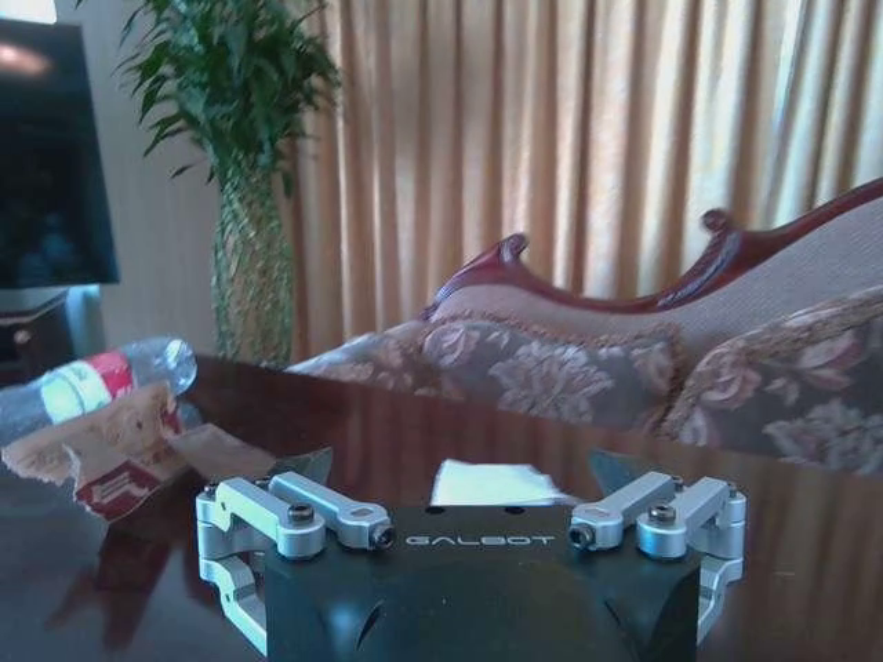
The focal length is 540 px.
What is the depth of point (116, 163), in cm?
237.4
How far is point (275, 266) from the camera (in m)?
2.08
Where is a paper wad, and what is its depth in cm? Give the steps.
Pixel: (115, 451)
Edge pixels: (83, 416), (124, 515)
Size in the image = √((124 − 83)² + (515 − 416)²) = 107 px
Real size ≈ 6.7 cm
Distance from the camera = focal length × real size ÷ size in the image = 540 × 6.7 ÷ 107 = 33.8 cm
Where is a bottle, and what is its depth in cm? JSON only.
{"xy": [75, 389], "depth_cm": 45.2}
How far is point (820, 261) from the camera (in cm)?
130.5
